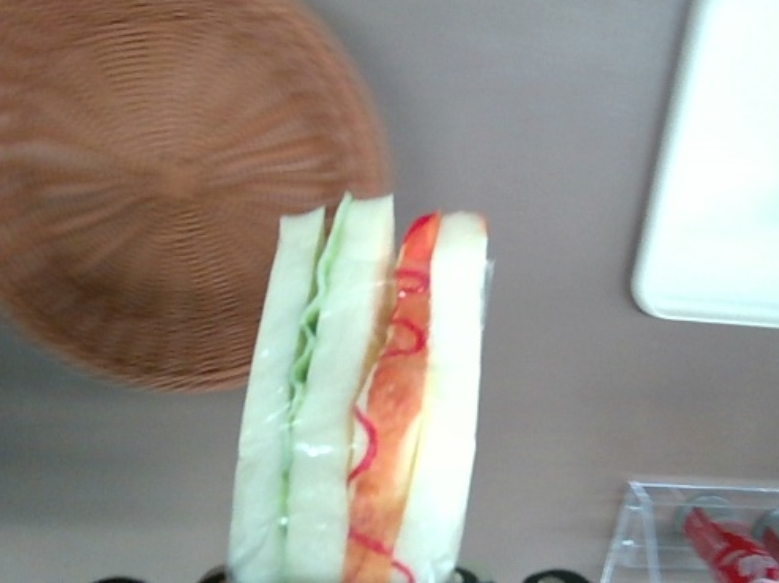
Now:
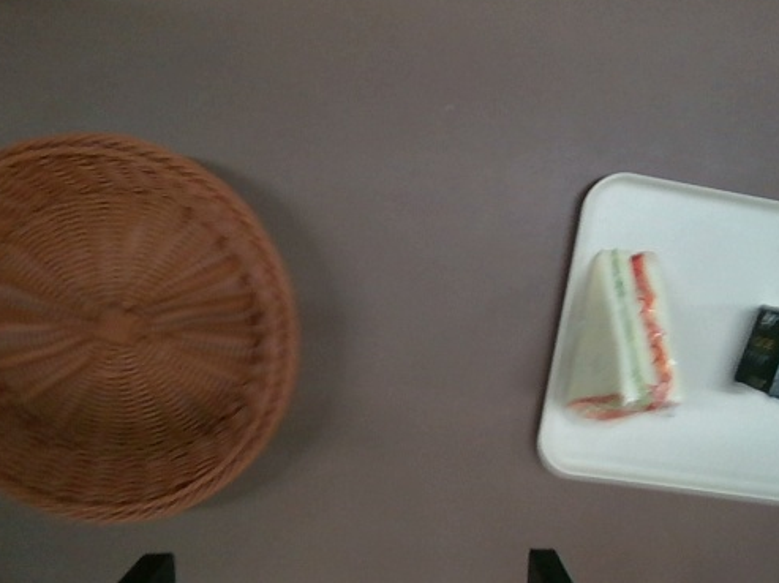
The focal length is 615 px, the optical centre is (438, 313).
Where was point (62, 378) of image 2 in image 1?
[124, 241]
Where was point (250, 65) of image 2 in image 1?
out of view
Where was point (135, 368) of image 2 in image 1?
[201, 227]
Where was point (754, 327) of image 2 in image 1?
out of view
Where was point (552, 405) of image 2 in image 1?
[649, 244]
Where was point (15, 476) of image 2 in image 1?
[95, 346]
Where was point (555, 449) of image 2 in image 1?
[650, 291]
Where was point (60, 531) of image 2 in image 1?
[145, 400]
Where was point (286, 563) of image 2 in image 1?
hidden
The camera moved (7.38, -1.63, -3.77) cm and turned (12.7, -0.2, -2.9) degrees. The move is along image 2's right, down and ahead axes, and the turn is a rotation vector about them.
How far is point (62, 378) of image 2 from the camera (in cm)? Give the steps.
Same point in image 1: (124, 241)
Lens distortion: small
Without the rotation = (124, 241) rotated by (-12.7, 0.2, 2.9) degrees = (129, 362)
Parallax in x = 129 - 62 = 67 px
Pixels from centre = 129 - 438 = -309 px
Depth = (focal length · move right - pixels from centre · move ahead) / parallax = (615 · 7.38 - (-309) · (-3.77)) / 67 = (4538.7 - 1164.93) / 67 = 3373.77 / 67 = 50.4 cm
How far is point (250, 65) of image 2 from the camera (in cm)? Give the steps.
Same point in image 1: out of view, so can't triangulate
Depth ≈ 49.0 cm
